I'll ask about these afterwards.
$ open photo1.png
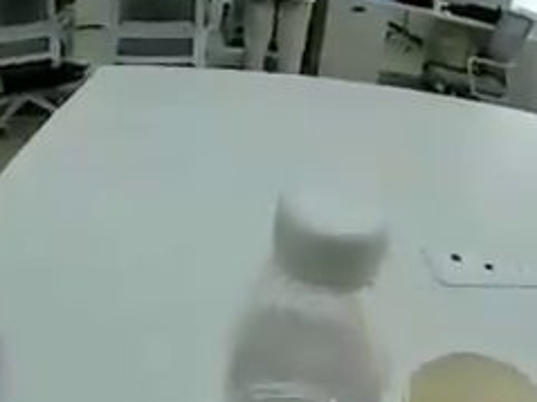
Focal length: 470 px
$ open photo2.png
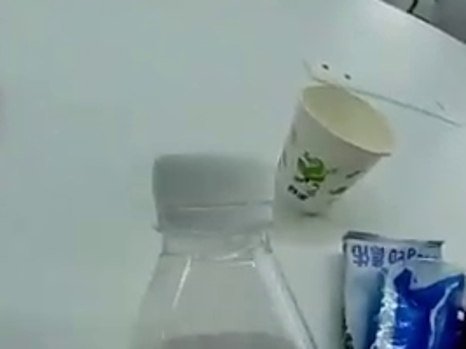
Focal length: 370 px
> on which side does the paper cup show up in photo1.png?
right
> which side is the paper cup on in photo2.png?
right
